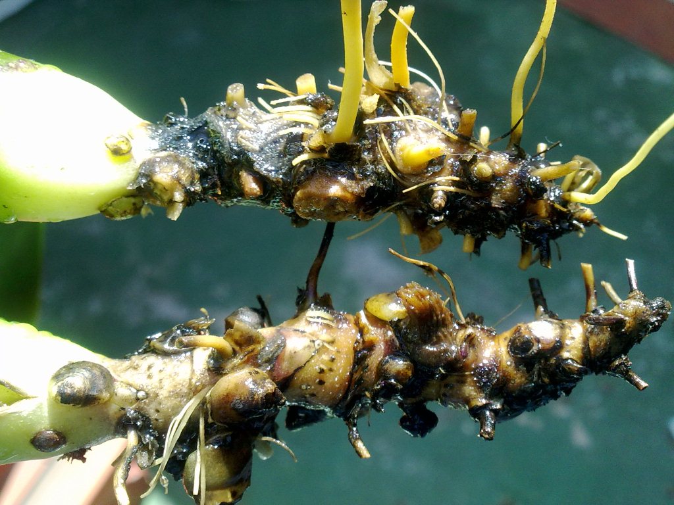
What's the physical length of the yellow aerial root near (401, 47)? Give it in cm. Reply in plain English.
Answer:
Along its longest axis, the yellow aerial root near (401, 47) measures 1.9 cm.
